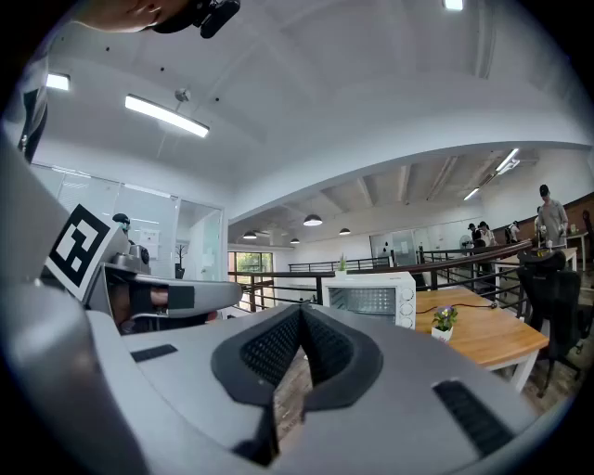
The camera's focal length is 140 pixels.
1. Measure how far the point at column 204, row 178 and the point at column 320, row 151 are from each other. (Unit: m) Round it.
Straight line: 2.4 metres.
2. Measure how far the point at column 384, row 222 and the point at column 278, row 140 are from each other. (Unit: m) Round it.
Straight line: 5.1 metres.
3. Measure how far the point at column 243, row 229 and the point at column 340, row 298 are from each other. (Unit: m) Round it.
Straight line: 5.1 metres.
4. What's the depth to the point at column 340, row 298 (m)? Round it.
About 0.8 metres.
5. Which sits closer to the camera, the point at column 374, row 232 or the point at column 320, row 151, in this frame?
The point at column 320, row 151, by the look of it.
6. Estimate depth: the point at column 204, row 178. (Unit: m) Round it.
Looks like 2.5 metres.
